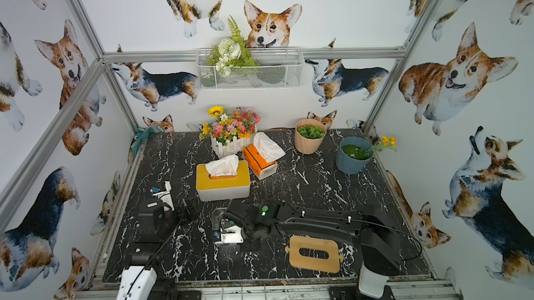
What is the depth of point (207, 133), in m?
0.993
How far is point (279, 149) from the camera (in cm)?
102.8
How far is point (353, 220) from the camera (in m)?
0.482
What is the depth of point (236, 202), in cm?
62.9
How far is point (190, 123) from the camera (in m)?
1.244
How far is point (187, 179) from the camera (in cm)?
106.3
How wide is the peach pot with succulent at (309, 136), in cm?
12.5
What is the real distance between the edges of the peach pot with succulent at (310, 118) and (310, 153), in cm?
16.4
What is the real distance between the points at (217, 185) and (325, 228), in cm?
51.1
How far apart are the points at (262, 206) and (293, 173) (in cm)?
50.6
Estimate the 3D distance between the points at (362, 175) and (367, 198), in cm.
11.3
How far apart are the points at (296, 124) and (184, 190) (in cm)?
58.2
